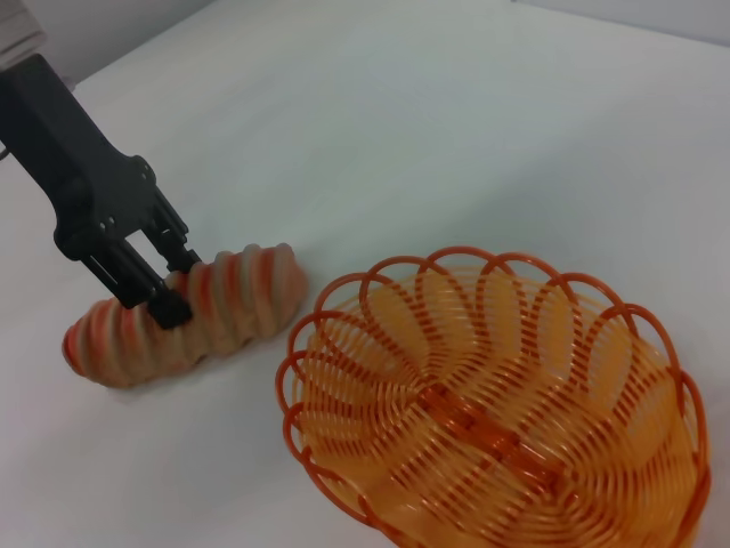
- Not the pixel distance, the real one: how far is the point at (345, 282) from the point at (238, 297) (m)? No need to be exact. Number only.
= 0.07
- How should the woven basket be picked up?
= Grip it gently by its looped rim so the thin strands don't get bent.
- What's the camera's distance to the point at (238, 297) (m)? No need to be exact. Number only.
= 0.40
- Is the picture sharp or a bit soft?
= It is a bit soft, with fine detail looking smoothed over.
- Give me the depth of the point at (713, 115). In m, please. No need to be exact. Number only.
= 0.43
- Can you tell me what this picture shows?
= A black gripper is holding a ridged, tan and reddish oblong object on a pale surface, next to an orange woven basket with a looped rim.
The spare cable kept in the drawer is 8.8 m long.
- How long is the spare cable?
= The spare cable is 8.8 m long.
